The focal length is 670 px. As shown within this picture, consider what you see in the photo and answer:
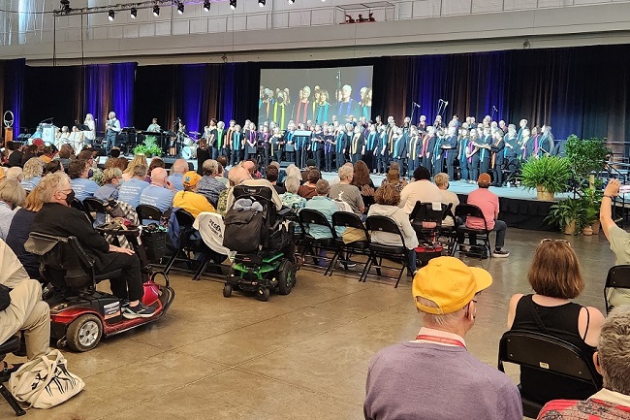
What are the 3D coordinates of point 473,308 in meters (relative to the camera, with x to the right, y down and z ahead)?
(0.47, 0.29, 1.98)

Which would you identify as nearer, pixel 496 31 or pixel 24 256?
pixel 24 256

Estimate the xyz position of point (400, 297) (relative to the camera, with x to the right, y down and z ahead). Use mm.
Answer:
(808, 821, 6305)

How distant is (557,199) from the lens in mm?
11867

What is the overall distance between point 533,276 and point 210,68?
21.1 m

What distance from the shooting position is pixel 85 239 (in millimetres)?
4242

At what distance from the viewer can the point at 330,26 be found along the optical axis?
19.2m

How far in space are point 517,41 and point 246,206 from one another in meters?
13.0

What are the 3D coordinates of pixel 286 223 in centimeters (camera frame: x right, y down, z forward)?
(-27, 13, 624)

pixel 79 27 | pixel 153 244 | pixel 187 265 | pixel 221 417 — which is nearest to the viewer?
pixel 221 417

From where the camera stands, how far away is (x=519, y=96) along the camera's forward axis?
17078 mm

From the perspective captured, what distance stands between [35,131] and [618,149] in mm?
20042

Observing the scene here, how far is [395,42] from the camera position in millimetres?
18016

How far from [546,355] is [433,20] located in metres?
15.5

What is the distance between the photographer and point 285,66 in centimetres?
2095

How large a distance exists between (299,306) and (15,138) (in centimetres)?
2228

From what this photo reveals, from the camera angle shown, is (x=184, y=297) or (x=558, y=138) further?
(x=558, y=138)

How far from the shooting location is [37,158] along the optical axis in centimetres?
824

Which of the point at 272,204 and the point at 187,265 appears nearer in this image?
the point at 272,204

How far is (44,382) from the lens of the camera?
11.6 feet

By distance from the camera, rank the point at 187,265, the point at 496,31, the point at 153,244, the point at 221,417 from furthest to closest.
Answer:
1. the point at 496,31
2. the point at 187,265
3. the point at 153,244
4. the point at 221,417

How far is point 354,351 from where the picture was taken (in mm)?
4641

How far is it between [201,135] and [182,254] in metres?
16.6
